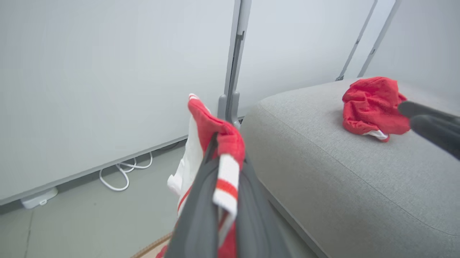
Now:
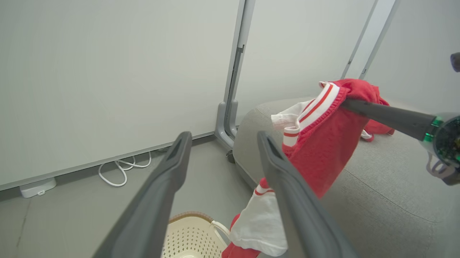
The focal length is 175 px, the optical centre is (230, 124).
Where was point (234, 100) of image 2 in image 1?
[235, 91]
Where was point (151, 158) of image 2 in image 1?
[152, 158]
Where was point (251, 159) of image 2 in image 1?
[256, 159]
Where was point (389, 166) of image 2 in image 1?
[407, 172]
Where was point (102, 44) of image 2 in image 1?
[84, 44]
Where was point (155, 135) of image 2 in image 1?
[154, 136]
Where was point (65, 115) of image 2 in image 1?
[55, 125]
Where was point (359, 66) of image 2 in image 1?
[368, 45]
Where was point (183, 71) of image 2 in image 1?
[178, 66]
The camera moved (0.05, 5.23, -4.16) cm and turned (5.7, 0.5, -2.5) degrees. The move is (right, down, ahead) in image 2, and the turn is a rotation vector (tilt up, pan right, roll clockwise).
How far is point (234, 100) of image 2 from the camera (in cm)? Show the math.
Same point in image 1: (235, 91)
Lens distortion: small
With the camera's turn undone = (235, 91) rotated by (-5.7, -0.5, 2.5) degrees = (234, 109)
Disparity in y = 109 - 100 = 9 px, too small to triangulate
Depth by eye ≈ 87.9 cm
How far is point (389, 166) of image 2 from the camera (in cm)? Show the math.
Same point in image 1: (407, 172)
Lens distortion: too large to triangulate
Depth by eye ≈ 36.8 cm
